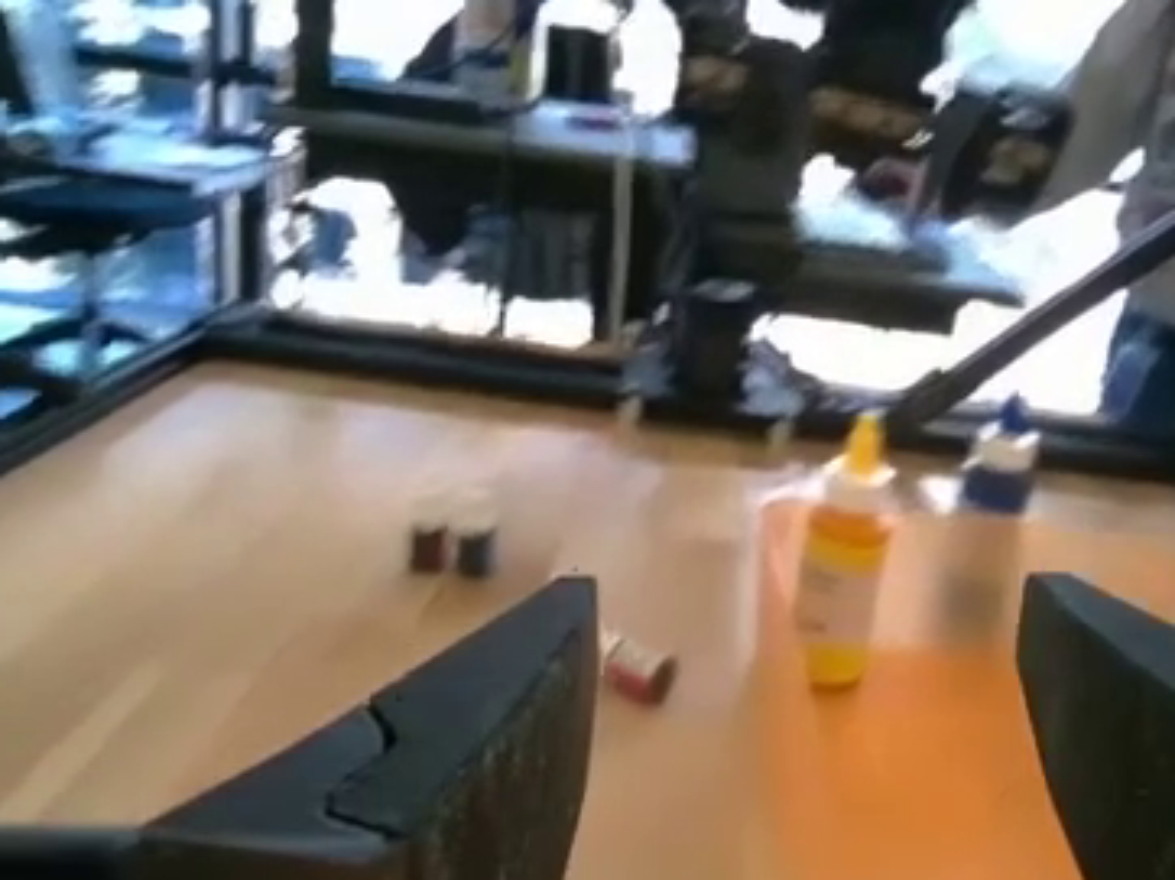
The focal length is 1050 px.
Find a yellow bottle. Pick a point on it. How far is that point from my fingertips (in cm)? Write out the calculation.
Where the fingertips would meet: pixel (789, 624), depth ≈ 11.0 cm
Yellow bottle: pixel (852, 514), depth ≈ 42.2 cm
Ahead = object depth − fingertip depth = 42.2 − 11.0 = 31.2 cm
Right of the fingertips ≈ 5.4 cm
Down from the fingertips ≈ 1.1 cm
Straight-line distance = √(ahead² + right² + down²) = √(31.2² + 5.4² + 1.1²) = 31.7 cm
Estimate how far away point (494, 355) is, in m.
0.786
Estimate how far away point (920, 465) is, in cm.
73.5
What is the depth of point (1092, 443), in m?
0.776
